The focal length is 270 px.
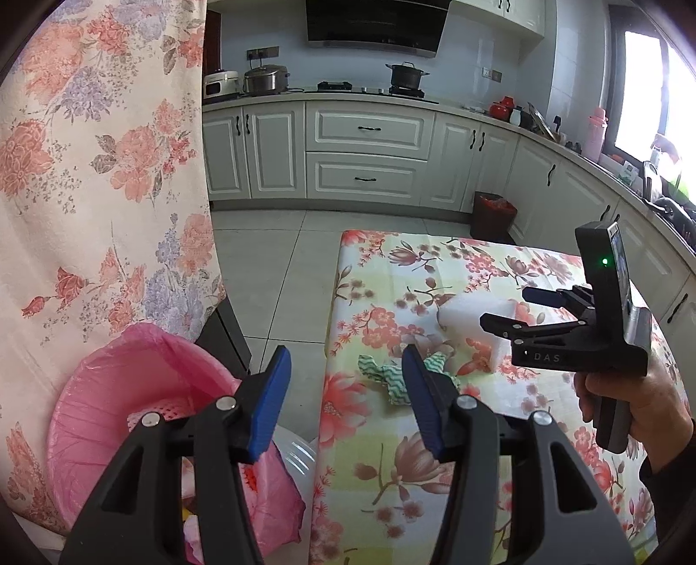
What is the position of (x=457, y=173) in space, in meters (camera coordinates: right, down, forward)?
(0.696, -0.706, 1.467)

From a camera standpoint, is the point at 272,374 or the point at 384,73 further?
the point at 384,73

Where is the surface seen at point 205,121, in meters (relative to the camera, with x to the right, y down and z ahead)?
(-0.868, -1.018, 1.259)

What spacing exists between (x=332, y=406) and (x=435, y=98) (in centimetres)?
209.4

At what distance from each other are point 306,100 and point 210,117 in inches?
23.87

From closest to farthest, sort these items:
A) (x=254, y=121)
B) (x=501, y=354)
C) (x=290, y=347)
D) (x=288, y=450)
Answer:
(x=501, y=354)
(x=288, y=450)
(x=290, y=347)
(x=254, y=121)

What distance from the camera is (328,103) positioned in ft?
4.05

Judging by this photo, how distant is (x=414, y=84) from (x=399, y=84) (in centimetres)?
9.4

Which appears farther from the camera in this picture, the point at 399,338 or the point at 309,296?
the point at 309,296

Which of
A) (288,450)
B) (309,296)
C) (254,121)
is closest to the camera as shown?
(288,450)

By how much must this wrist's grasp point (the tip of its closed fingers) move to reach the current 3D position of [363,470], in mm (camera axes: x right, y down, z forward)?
(16, 127, 65)

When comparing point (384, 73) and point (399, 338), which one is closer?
point (399, 338)

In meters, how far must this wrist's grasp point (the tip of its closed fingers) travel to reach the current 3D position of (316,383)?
0.82

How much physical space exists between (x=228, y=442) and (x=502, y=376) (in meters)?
0.30

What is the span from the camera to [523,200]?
4.248 ft

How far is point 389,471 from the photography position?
0.638 ft

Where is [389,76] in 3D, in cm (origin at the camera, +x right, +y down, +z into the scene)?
(30.6, -148.6, 145.2)

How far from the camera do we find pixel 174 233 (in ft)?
1.29

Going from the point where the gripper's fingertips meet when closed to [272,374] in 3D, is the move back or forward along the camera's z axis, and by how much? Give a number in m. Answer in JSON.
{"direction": "back", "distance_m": 0.031}

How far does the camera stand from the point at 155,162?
0.30 meters

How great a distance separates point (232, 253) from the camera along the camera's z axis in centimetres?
139.7

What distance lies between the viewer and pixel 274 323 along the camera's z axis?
1.06 m

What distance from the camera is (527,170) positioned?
47.93 inches

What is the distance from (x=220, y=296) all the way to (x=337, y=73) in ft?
5.85

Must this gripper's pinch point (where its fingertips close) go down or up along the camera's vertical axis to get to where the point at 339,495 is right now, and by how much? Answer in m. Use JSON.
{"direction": "down", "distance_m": 0.143}

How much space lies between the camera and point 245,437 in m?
0.07

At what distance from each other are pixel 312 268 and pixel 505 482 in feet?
4.01
